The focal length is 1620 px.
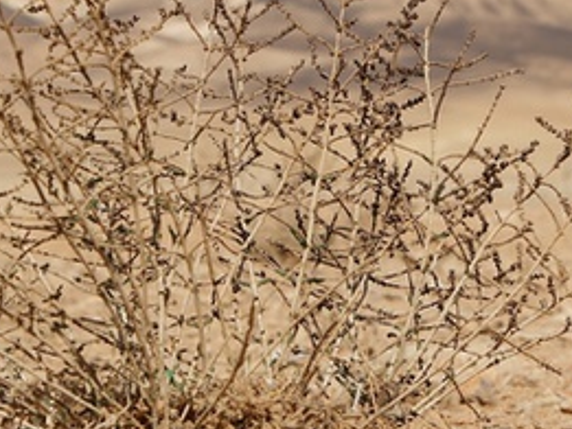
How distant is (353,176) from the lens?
392 cm

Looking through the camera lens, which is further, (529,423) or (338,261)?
(529,423)

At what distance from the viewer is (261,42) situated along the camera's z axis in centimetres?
373

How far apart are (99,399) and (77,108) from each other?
2.21 ft

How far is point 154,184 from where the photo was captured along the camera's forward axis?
3.51 m

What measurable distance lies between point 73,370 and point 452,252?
111 cm

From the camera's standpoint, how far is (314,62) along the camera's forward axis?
398cm

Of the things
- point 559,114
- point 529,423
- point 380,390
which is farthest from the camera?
point 559,114

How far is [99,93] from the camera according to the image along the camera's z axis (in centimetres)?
349

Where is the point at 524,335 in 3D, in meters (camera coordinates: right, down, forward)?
(1.10, 0.56, 7.45)

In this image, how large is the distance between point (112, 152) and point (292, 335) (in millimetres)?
610

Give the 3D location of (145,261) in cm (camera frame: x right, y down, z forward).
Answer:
(-31, 10, 363)

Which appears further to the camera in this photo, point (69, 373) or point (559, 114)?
point (559, 114)

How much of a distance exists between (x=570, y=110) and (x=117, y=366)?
127 ft

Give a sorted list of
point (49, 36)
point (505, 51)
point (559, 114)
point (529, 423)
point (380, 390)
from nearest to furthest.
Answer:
point (49, 36) → point (380, 390) → point (529, 423) → point (559, 114) → point (505, 51)

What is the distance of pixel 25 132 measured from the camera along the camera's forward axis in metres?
3.40

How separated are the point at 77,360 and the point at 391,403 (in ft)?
2.49

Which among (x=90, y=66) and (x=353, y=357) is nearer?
(x=90, y=66)

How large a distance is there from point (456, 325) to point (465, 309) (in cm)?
433

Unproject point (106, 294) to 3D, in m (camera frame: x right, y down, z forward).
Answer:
(-0.41, 0.18, 3.74)

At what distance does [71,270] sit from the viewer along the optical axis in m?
10.6

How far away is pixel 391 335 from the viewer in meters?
4.11

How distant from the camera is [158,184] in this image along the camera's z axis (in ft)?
11.9
